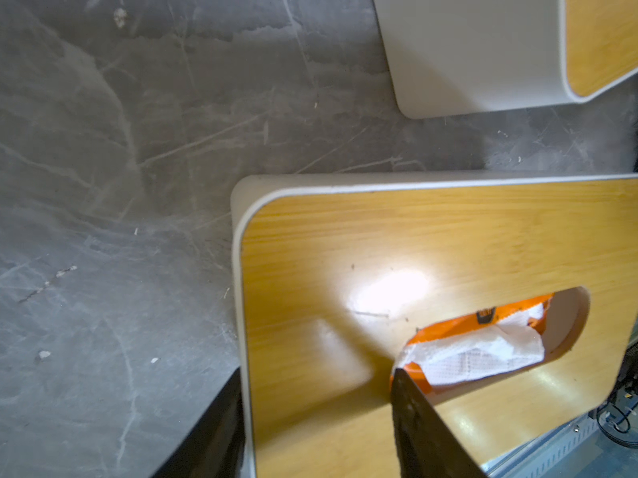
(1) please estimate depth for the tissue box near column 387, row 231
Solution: ~79 mm.
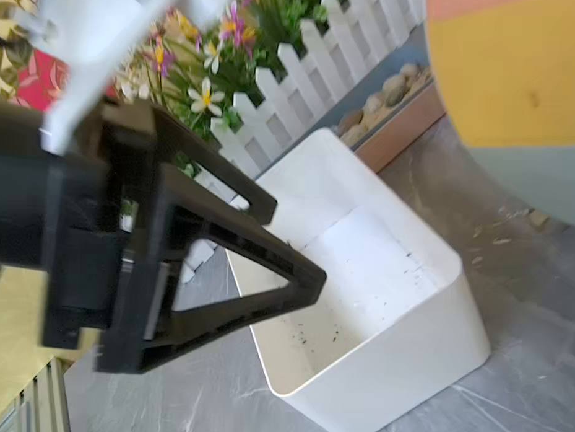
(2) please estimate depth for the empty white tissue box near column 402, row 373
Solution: ~257 mm.
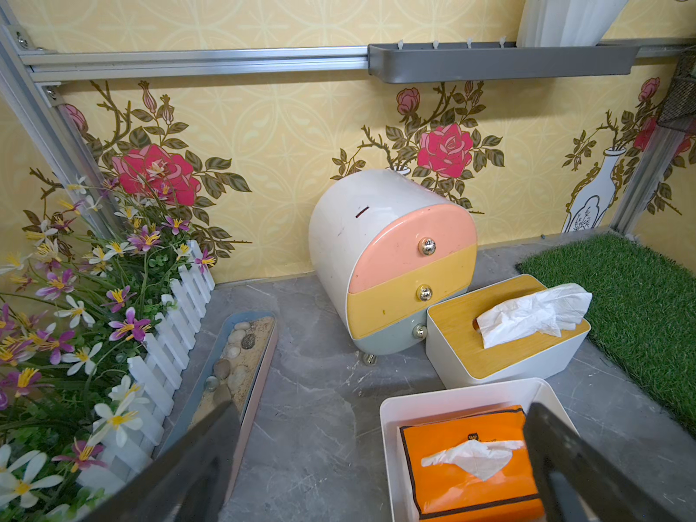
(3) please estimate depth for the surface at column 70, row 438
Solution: ~333 mm.
